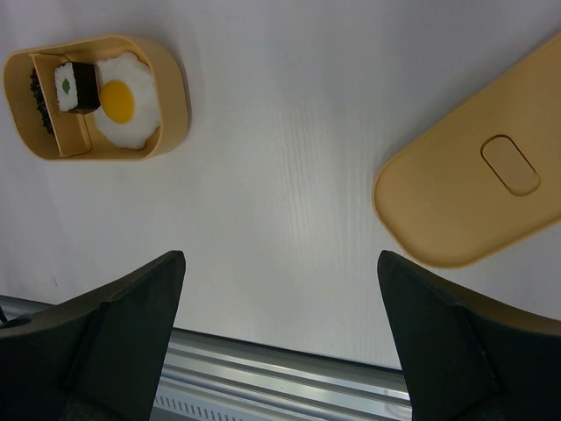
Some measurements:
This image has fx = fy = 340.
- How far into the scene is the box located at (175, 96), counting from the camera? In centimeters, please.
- ~29.1cm
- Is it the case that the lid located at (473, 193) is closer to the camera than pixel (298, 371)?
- yes
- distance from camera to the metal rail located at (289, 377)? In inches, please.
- ~15.0in
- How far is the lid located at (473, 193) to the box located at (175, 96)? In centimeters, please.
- ~24.7cm
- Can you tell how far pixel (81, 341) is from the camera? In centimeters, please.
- ~7.5cm
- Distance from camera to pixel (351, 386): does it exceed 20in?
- no
